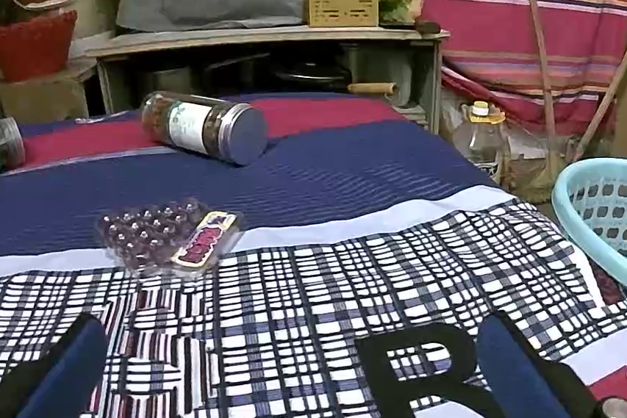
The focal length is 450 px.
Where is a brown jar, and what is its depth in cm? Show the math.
Position in the image: (215, 128)
Edges: (197, 152), (211, 98)
Apparent size = sqrt((211 - 197)^2 + (152 - 98)^2) = 56 px
Real size ≈ 5.4 cm
Distance = focal length * real size / apparent size = 450 * 5.4 / 56 = 43.4 cm
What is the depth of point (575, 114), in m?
1.422
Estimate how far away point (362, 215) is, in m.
0.338
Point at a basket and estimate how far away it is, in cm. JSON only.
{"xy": [28, 49], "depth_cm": 81.8}
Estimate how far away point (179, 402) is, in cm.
19.1
